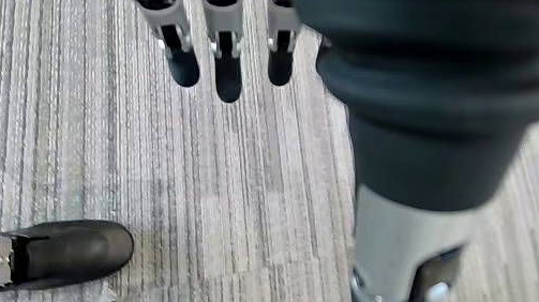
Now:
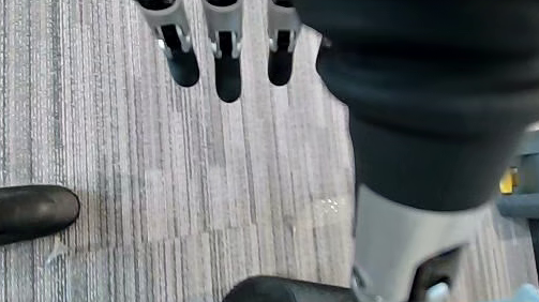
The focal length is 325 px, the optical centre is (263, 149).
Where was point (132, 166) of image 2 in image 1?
[187, 192]
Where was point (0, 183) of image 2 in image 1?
[50, 213]
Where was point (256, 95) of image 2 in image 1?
[313, 113]
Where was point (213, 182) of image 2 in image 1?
[272, 209]
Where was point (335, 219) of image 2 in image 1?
hidden
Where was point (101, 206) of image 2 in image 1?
[155, 237]
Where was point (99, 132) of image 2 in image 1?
[154, 154]
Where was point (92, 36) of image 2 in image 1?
[148, 53]
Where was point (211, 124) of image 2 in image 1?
[268, 145]
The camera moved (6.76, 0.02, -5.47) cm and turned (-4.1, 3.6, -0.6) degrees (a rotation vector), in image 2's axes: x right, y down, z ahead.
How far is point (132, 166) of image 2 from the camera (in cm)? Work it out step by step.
In image 1: (187, 192)
Lens distortion: small
Corrected for the turn = (187, 192) rotated by (4.1, -3.6, 0.6) degrees = (165, 168)
Shift in x = 165 - 132 = 33 px
Pixels from centre = 165 - 263 = -98 px
Depth = (focal length · move right - pixels from centre · move ahead) / shift = (325 · 6.76 - (-98) · (-5.47)) / 33 = (2197 - 536.06) / 33 = 1660.94 / 33 = 50.3 cm
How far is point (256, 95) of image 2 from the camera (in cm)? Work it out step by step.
In image 1: (313, 113)
Lens distortion: small
Corrected for the turn = (313, 113) rotated by (4.1, -3.6, 0.6) degrees = (293, 90)
Shift in x = 293 - 256 = 37 px
Pixels from centre = 293 - 263 = 30 px
Depth = (focal length · move right - pixels from centre · move ahead) / shift = (325 · 6.76 - 30 · (-5.47)) / 37 = (2197 - (-164.1)) / 37 = 2361.1 / 37 = 63.8 cm
